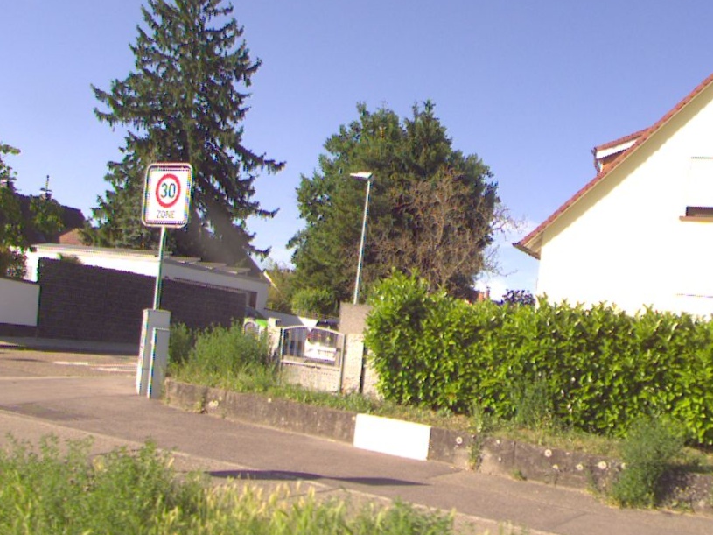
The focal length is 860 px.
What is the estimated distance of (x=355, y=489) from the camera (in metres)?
7.29

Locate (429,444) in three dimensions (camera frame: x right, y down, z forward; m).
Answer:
(0.80, 1.86, 9.26)

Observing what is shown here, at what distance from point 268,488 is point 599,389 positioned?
397 cm

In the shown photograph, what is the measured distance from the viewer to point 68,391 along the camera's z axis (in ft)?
40.0

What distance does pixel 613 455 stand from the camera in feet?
27.1

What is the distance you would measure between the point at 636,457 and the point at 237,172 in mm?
47763

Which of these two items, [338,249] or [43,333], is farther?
[338,249]

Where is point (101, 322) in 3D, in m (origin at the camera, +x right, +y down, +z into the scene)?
(-6.80, 1.47, 23.69)

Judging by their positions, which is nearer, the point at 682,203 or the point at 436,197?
the point at 682,203

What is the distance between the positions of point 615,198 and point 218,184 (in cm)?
4505

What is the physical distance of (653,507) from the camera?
7.63m

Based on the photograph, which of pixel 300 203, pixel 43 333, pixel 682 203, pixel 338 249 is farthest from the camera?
pixel 300 203

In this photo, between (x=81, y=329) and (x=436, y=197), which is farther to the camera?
(x=436, y=197)

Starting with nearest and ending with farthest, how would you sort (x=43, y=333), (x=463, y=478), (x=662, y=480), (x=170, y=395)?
(x=662, y=480) < (x=463, y=478) < (x=170, y=395) < (x=43, y=333)

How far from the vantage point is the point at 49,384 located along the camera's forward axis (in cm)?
1305

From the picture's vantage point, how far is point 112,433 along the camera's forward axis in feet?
29.3

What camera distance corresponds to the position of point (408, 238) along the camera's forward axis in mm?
46155

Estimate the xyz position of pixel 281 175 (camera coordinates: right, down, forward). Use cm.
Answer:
(-485, -578, 5881)

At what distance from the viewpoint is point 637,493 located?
25.7 ft

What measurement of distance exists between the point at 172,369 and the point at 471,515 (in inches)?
252

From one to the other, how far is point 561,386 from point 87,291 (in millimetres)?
16720

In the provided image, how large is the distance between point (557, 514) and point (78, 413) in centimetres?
591

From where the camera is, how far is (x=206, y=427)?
10063 millimetres
